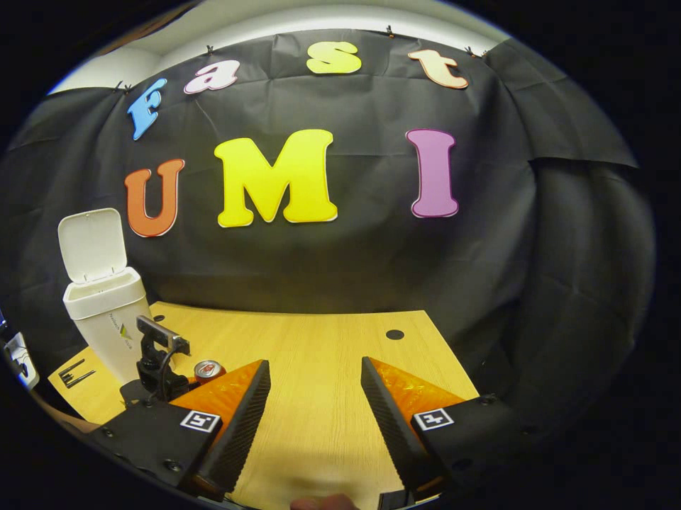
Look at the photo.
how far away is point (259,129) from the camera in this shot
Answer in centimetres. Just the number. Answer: 57.3
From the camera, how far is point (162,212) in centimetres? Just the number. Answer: 59.8
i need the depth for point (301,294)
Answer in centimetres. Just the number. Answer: 73.4
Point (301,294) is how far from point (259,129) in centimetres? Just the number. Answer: 62.6
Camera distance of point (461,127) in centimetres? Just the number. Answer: 57.6
